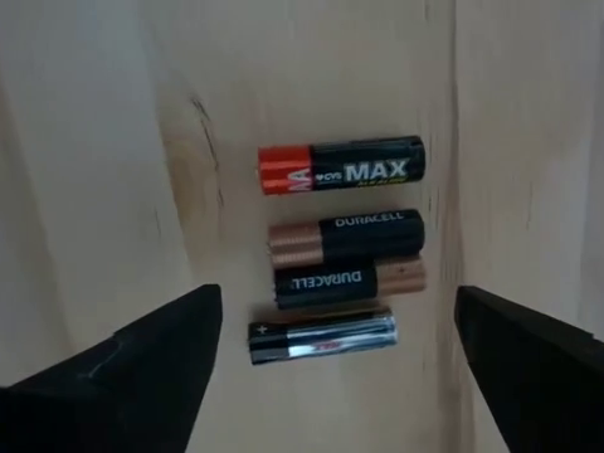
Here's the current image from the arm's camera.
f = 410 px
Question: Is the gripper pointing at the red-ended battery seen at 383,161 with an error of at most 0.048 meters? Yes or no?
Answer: Yes

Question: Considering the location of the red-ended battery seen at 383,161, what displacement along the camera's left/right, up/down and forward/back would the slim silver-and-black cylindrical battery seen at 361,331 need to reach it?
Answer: Right by 0.004 meters; up by 0.054 meters; back by 0.017 meters

